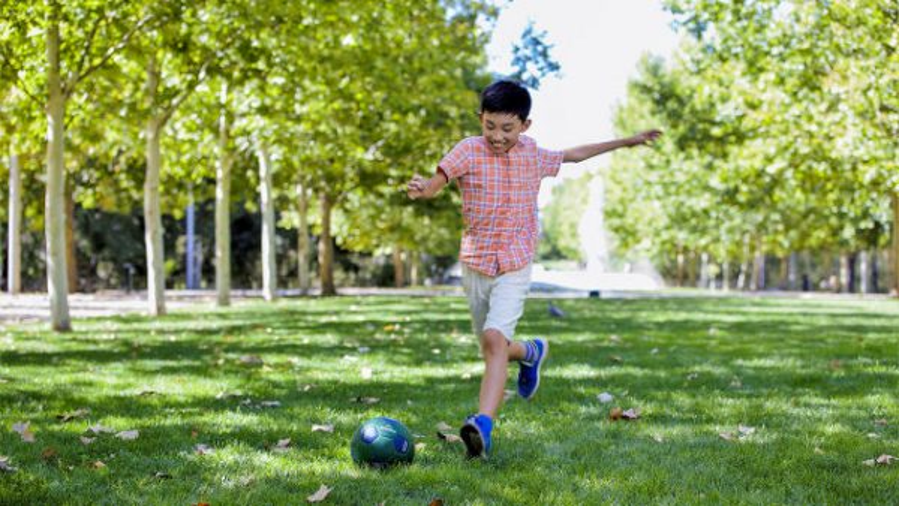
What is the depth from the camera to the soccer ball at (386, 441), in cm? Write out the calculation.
Edges: (349, 445), (414, 446)
Physical span parallel to the image plane ≈ 33.1 cm
Span in the image = √((414 − 349)² + (446 − 445)²) = 65 px
Focal length ≈ 970 px
Distance = focal length × physical span ÷ span in the image = 970 × 33.1 ÷ 65 = 494.0 cm
